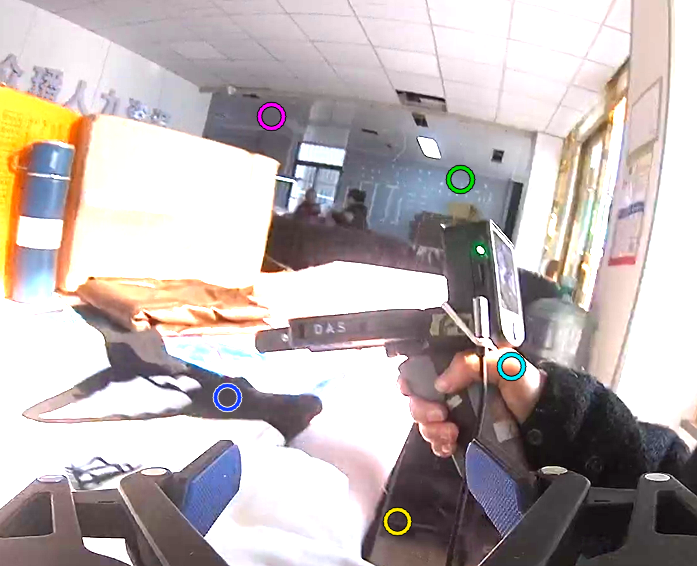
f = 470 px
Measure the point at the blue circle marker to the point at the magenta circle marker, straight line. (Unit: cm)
607.5 centimetres
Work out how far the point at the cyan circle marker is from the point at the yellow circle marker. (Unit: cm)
128.1 centimetres
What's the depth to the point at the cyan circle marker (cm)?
29.5 centimetres
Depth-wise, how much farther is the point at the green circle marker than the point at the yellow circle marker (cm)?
414.2 centimetres
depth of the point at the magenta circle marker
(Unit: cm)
592.6 centimetres
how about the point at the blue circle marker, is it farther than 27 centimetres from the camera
yes
